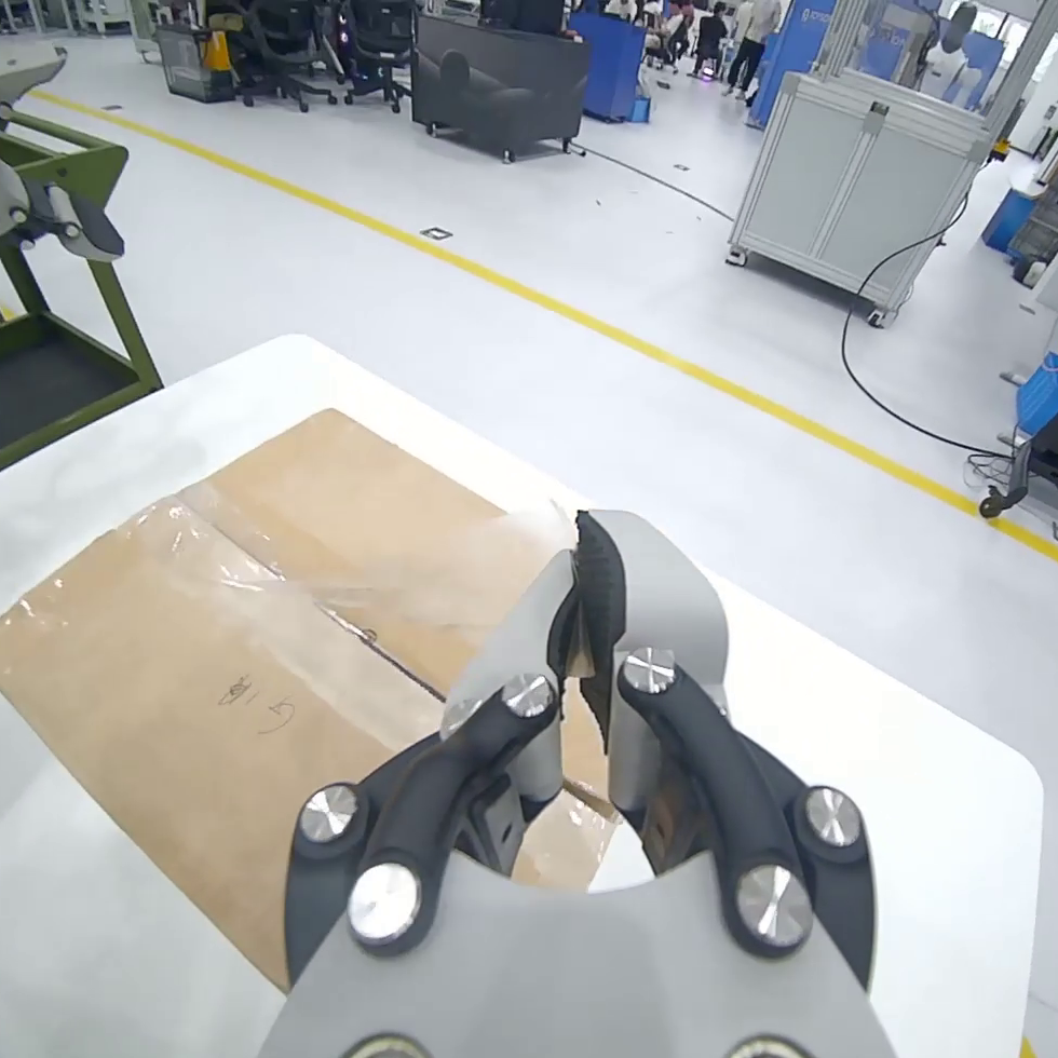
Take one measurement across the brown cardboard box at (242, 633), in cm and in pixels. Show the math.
Real span ≈ 25.3 cm
Edges: (120, 825), (370, 433)
Span in the image = sqrt((370 - 120)^2 + (825 - 433)^2) = 465 px
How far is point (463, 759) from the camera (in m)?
0.075
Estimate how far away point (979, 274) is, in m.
3.849
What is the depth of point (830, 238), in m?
2.575
